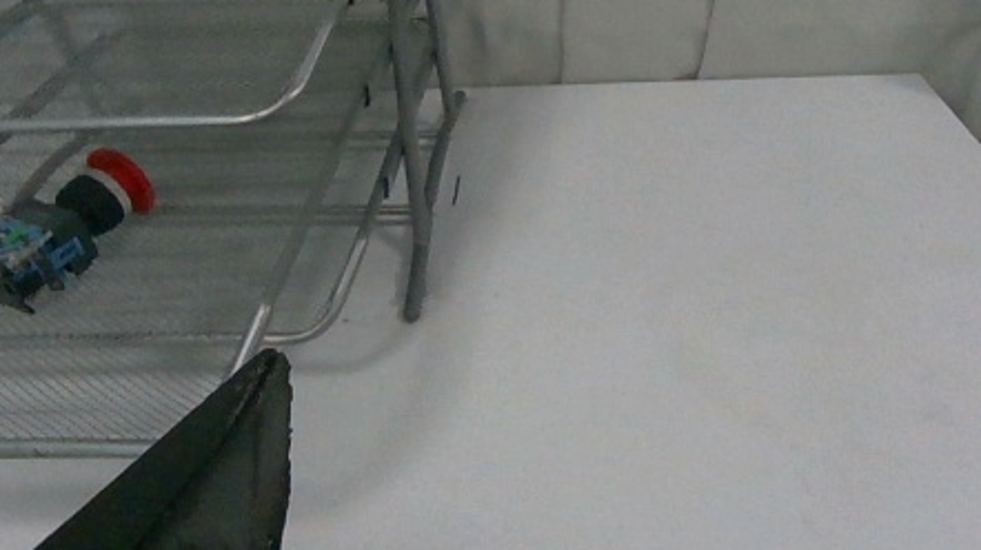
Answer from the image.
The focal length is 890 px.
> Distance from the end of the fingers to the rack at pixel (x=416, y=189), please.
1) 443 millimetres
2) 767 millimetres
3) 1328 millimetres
1) 443 millimetres
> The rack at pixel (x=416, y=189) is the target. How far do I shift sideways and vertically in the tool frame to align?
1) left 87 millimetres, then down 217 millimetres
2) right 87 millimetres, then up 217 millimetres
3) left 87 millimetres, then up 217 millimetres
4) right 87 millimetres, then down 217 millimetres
1) left 87 millimetres, then down 217 millimetres
